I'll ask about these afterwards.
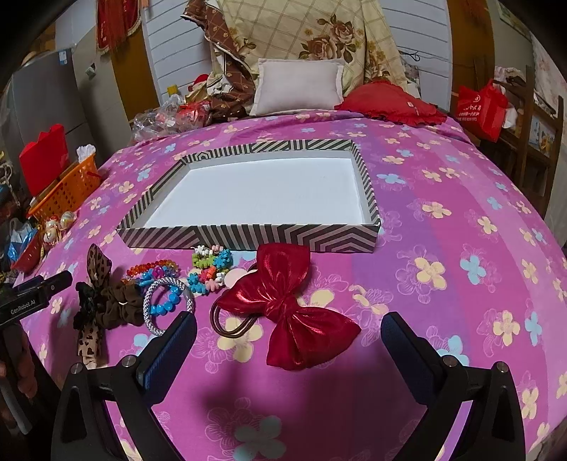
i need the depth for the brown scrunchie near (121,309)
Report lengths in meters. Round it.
0.17 metres
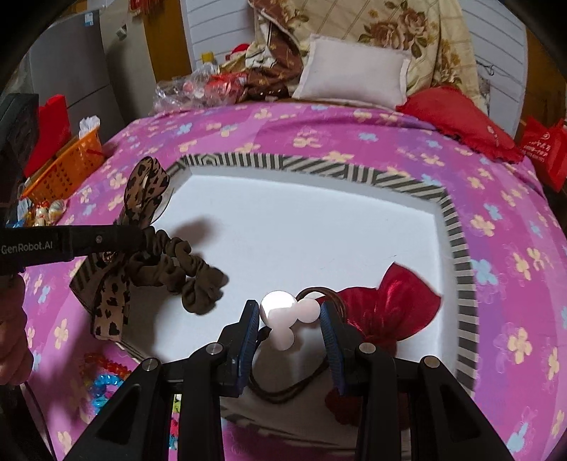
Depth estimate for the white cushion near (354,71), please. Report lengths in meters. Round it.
0.55 metres
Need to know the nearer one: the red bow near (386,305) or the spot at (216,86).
the red bow near (386,305)
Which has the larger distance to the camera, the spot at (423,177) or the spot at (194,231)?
the spot at (423,177)
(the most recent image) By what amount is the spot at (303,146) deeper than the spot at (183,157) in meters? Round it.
0.06 metres
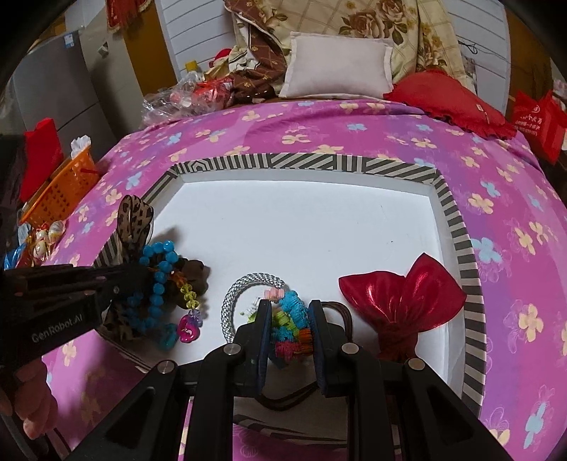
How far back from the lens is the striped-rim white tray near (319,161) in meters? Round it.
0.21 metres
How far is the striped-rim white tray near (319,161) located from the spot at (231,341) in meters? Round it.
0.18 metres
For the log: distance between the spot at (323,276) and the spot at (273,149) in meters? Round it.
0.23 metres
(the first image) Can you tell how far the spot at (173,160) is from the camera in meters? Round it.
0.46 metres
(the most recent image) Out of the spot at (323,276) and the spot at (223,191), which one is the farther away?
the spot at (223,191)
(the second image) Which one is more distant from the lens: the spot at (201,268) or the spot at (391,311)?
the spot at (201,268)
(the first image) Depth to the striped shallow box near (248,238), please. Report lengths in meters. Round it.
0.21 metres
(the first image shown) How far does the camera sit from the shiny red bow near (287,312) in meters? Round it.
0.15 metres
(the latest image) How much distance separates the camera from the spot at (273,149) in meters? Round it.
0.31 metres
